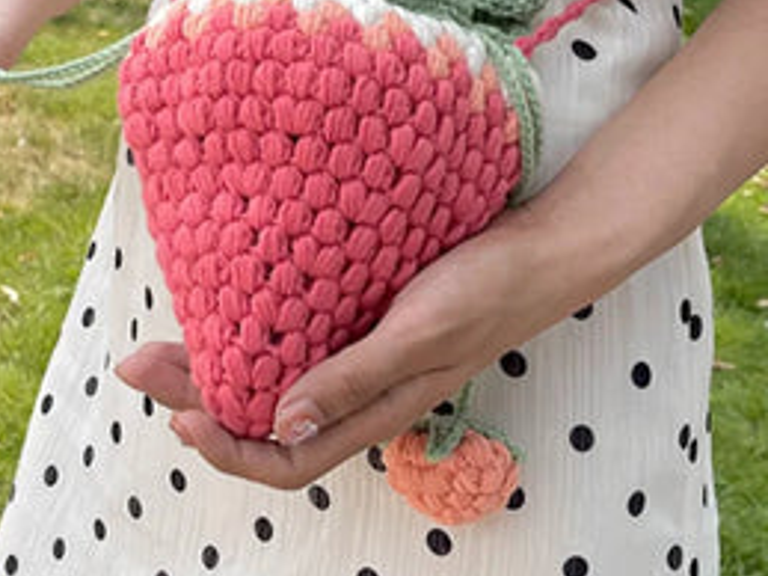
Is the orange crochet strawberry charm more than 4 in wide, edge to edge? no
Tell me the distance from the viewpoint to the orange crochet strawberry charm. 43.1 in.
